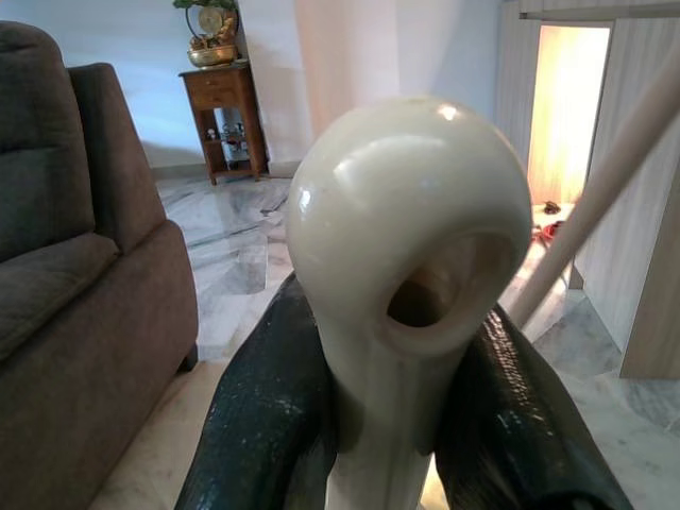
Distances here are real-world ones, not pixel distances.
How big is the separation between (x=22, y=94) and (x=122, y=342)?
0.491 metres

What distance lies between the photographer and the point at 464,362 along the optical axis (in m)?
0.071

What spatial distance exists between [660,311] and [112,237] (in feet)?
3.808

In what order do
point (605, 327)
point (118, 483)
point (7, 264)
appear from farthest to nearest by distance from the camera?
point (605, 327) → point (118, 483) → point (7, 264)

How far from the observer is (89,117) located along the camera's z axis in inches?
33.83

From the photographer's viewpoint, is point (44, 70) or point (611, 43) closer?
point (44, 70)

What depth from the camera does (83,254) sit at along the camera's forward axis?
813 millimetres

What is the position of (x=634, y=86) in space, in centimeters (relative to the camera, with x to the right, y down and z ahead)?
(62.8, -36.3, 93.7)

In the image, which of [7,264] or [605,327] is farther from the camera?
[605,327]

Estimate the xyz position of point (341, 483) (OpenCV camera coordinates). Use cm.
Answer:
(-0.1, 4.7, 8.7)

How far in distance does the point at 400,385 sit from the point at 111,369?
36.46 inches

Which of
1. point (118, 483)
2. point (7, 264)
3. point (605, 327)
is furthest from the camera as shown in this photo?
point (605, 327)

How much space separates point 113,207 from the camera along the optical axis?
0.891 meters

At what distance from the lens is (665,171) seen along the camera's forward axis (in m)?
0.826

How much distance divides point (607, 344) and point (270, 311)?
1.258m

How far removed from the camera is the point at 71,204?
82.5 cm

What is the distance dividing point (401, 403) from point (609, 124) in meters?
1.236

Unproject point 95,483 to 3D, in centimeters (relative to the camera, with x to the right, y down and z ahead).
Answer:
(-47.7, 43.9, 81.9)

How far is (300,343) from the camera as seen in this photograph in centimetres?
6.6

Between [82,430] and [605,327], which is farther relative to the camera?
[605,327]

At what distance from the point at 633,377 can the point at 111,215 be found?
1.219 m

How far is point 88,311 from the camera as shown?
2.630 feet

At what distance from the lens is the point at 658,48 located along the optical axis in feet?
2.784
